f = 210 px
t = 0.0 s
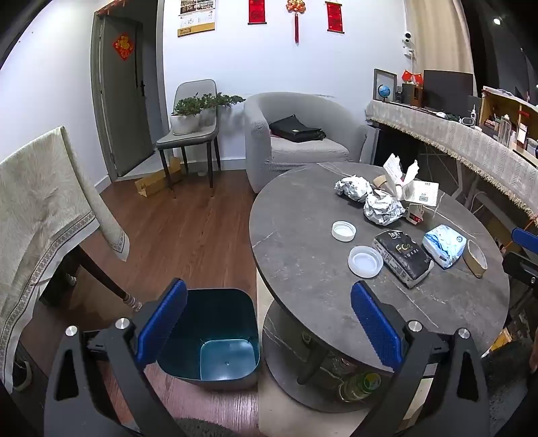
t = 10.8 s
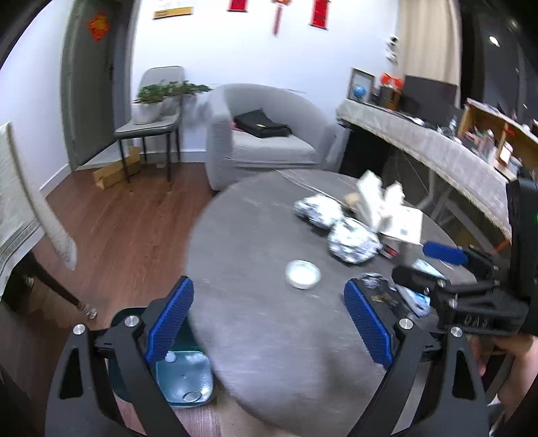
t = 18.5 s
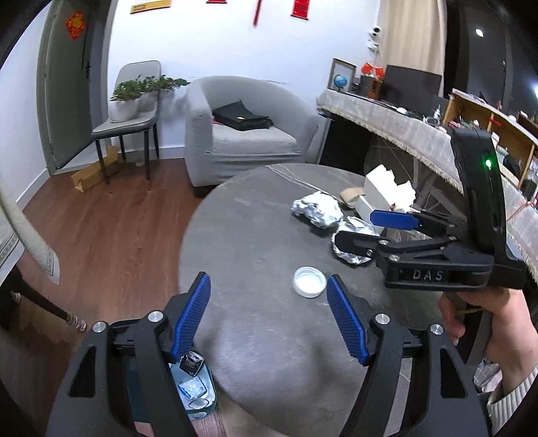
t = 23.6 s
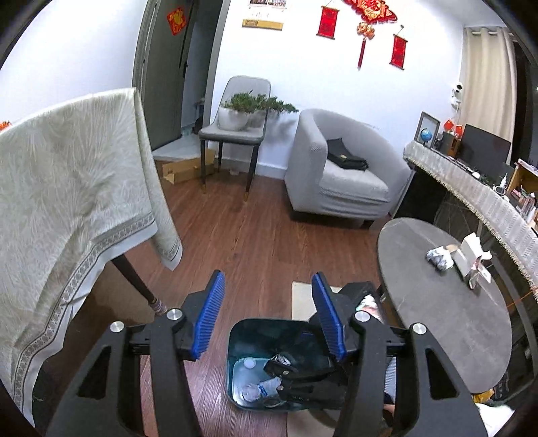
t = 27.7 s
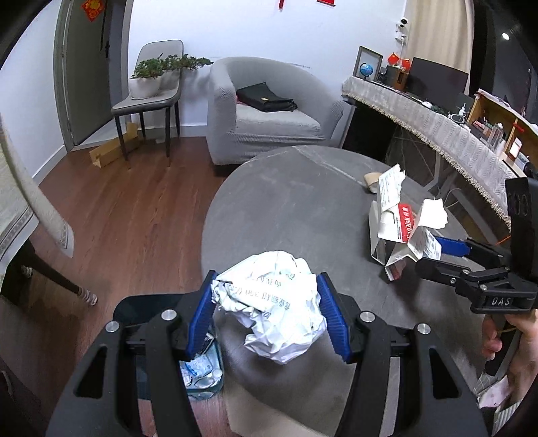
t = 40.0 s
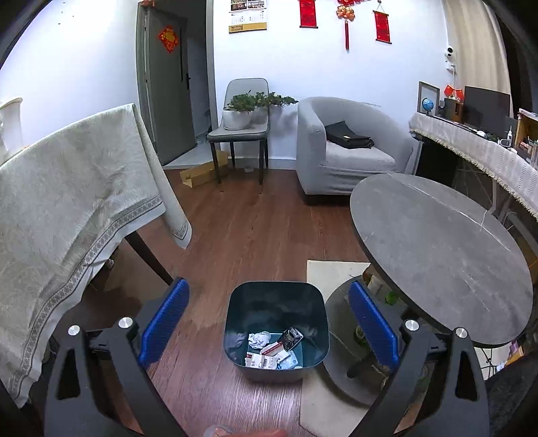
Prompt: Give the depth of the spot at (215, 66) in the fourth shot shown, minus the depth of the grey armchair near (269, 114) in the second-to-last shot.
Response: 26.1 cm.

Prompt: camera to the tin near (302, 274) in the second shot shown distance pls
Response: 20.3 cm.

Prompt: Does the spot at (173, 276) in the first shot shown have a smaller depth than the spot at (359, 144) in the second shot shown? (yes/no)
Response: Yes.

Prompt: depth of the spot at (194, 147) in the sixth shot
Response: 268.2 cm.

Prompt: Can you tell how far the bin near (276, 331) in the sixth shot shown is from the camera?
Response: 64.2 cm.

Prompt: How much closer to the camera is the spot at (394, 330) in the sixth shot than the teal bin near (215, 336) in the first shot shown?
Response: 53.5 cm.

